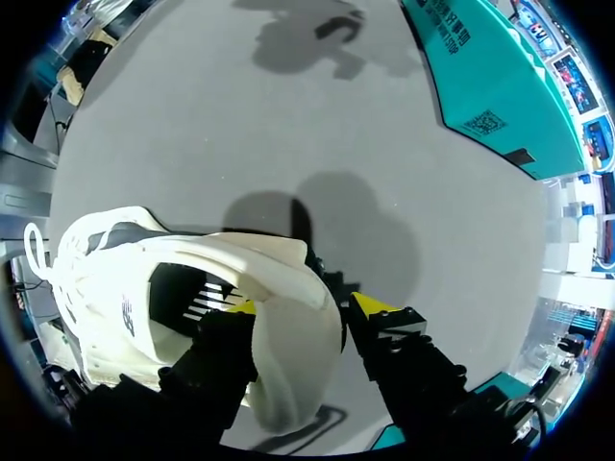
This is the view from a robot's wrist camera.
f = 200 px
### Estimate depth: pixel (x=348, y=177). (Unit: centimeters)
16.6 cm

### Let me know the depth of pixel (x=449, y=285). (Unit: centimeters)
17.1 cm

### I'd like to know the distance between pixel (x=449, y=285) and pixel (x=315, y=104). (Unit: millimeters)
227 mm

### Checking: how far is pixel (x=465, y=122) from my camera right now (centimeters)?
15.3 cm

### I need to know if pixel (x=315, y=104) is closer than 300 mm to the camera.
yep

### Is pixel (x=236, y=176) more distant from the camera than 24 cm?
nope

